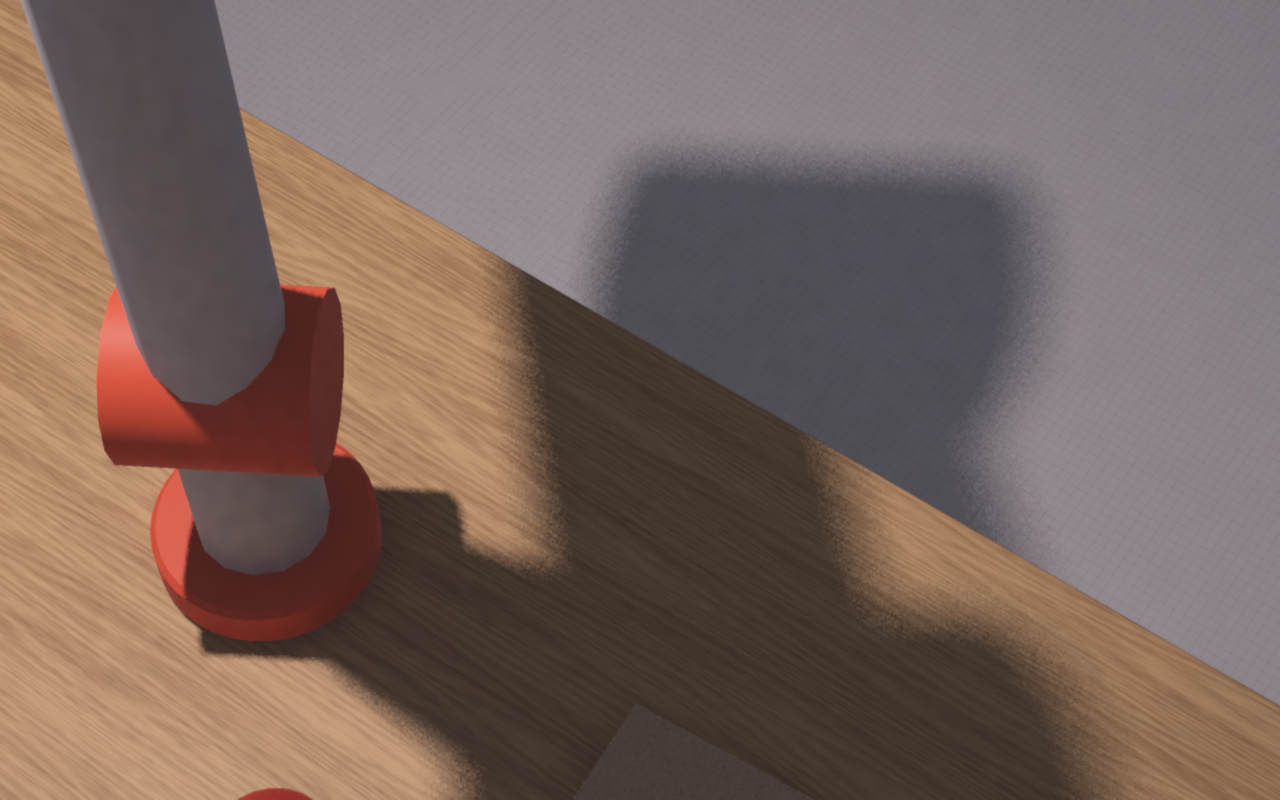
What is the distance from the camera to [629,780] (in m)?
1.331

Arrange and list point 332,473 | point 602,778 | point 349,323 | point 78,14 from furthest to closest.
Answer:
point 349,323
point 332,473
point 602,778
point 78,14

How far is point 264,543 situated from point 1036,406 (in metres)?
1.110

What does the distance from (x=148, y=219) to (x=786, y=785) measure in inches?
19.84

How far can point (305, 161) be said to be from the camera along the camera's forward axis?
1.624m

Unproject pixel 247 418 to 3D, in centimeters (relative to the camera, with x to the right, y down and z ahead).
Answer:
(-21.4, 1.0, 124.0)

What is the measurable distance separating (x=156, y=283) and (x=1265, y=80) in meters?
1.692

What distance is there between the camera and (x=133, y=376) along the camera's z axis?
1237 millimetres

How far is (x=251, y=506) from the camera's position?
133.1 centimetres

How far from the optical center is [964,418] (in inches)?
89.55

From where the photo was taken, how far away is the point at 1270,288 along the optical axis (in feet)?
7.756

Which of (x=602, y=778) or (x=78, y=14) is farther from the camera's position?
(x=602, y=778)

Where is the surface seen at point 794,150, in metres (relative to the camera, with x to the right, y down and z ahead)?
(0.168, -0.271, 2.470)

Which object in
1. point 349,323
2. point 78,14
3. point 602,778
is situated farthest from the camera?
point 349,323

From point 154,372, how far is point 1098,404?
1277 millimetres

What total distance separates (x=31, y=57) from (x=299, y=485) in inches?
20.33

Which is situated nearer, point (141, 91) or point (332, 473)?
point (141, 91)

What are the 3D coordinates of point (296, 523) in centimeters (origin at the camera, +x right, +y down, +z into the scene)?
(-20.6, 7.4, 136.7)

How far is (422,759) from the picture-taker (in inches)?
53.69

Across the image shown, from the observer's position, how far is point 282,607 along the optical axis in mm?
1382

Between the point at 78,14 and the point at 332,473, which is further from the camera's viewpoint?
the point at 332,473

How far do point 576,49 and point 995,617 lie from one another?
1287 mm

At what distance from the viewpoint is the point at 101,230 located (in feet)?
3.736
